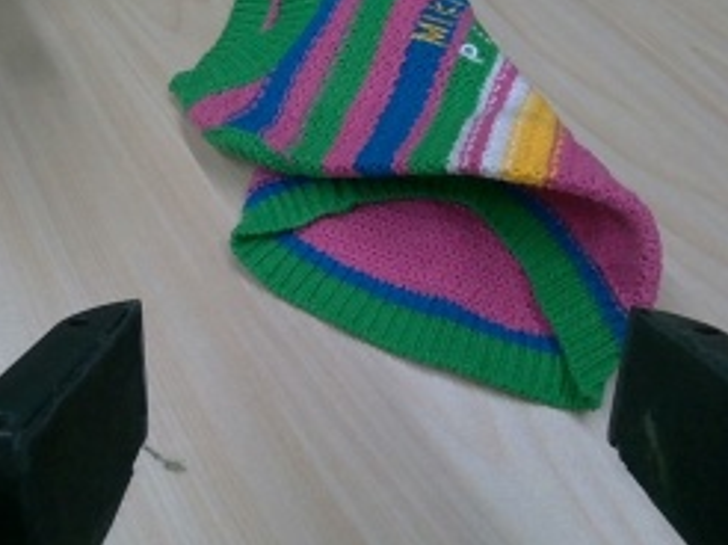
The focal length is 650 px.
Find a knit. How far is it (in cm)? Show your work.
Location: (439, 226)
Opposite edges: (278, 291), (524, 83)
Size in the image = √((524 - 278)² + (291 - 83)²) = 322 px
Physical size ≈ 12.3 cm
Depth = focal length × physical size / size in the image = 650 × 12.3 / 322 = 24.8 cm
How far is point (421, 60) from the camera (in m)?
0.25
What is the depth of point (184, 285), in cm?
24.4
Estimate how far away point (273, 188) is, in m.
0.25
